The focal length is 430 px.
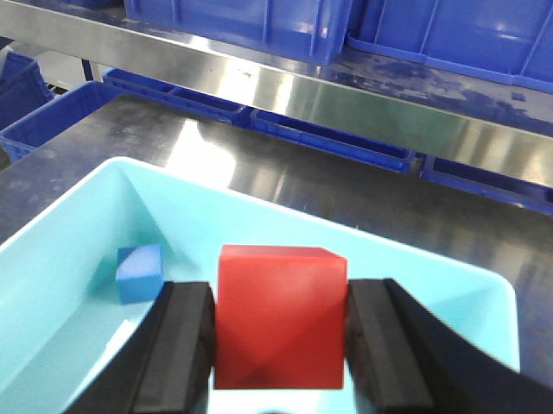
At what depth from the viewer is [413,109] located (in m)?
0.476

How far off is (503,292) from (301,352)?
0.230 metres

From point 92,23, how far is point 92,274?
368 mm

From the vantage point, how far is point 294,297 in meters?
0.110

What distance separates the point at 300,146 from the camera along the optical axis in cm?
57.3

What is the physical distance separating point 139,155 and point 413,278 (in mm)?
356

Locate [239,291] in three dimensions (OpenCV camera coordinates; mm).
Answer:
(-9, 25, 109)

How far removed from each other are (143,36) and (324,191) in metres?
0.305

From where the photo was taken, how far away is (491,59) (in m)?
0.584

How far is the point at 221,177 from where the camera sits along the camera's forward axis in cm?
50.8

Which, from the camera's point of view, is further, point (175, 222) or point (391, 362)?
point (175, 222)

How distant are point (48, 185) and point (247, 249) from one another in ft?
1.397

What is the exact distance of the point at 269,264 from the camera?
0.109 m

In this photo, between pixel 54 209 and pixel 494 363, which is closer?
pixel 494 363

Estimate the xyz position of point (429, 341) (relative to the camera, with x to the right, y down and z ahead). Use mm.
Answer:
(29, 28, 81)

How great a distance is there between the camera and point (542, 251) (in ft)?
1.511

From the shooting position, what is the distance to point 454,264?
29.8cm

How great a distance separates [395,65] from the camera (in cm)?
59.0

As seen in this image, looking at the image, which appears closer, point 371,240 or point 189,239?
point 371,240

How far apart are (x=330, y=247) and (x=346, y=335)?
22.1cm

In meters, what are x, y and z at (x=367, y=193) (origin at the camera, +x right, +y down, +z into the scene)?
(0.109, 0.001, 0.509)

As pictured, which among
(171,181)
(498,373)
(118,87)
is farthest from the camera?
(118,87)

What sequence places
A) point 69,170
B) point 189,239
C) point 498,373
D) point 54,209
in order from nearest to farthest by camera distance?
point 498,373 → point 54,209 → point 189,239 → point 69,170
